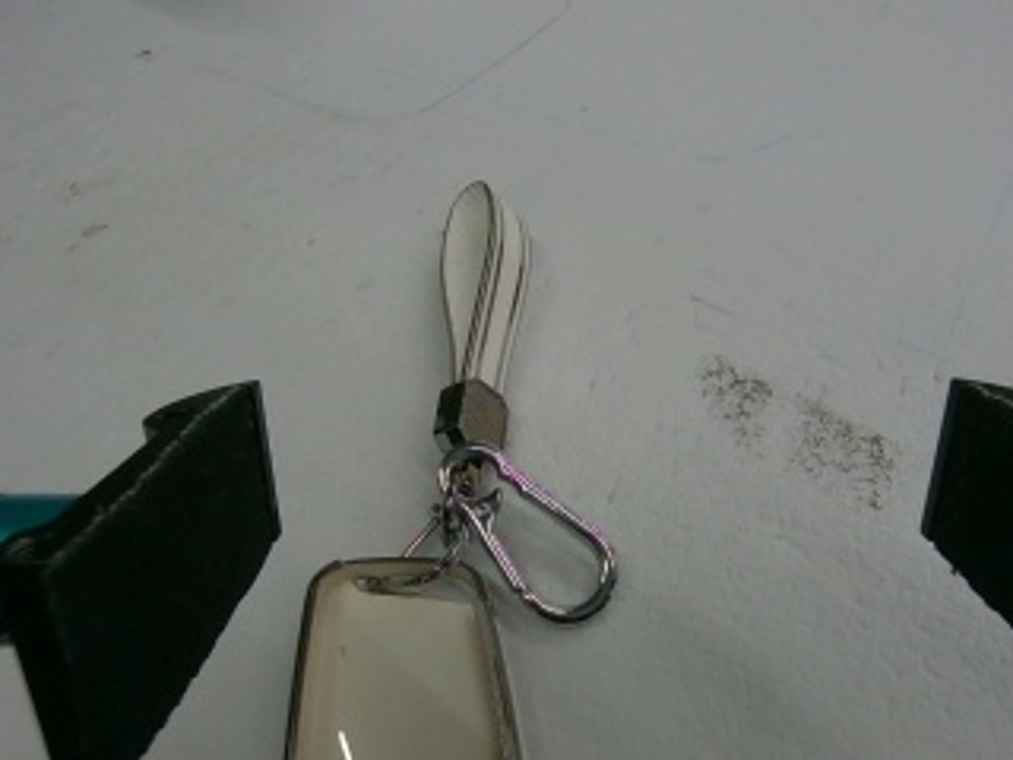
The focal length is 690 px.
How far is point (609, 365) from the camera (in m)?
0.186
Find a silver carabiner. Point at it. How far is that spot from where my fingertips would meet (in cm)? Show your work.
Where the fingertips would meet: pixel (579, 419), depth ≈ 11.2 cm
Silver carabiner: pixel (473, 454), depth ≈ 15.3 cm
Forward = object depth − fingertip depth = 15.3 − 11.2 = 4.1 cm
Right of the fingertips ≈ -2.0 cm
Down from the fingertips ≈ 1.0 cm
Straight-line distance = √(forward² + right² + down²) = √(4.1² + (-2.0)² + 1.0²) = 4.7 cm
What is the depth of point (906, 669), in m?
0.132
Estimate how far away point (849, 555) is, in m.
0.147
